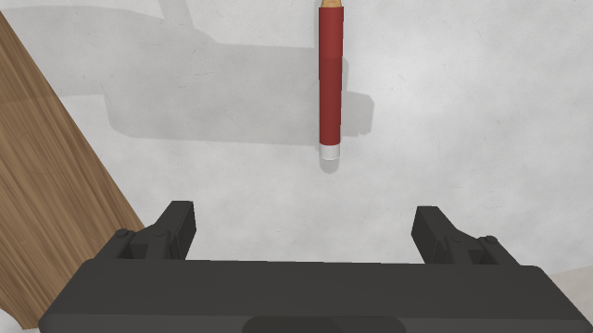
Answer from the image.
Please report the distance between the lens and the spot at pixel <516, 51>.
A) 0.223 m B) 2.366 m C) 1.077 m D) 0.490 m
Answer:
A
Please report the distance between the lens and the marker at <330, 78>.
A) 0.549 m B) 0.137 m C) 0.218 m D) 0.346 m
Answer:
C
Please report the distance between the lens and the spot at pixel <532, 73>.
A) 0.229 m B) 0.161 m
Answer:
A
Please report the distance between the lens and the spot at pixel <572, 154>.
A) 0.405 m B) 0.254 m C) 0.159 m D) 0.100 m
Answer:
B
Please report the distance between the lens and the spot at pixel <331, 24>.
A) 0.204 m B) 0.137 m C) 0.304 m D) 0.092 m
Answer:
A
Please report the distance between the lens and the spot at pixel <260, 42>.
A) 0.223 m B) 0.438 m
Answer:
A
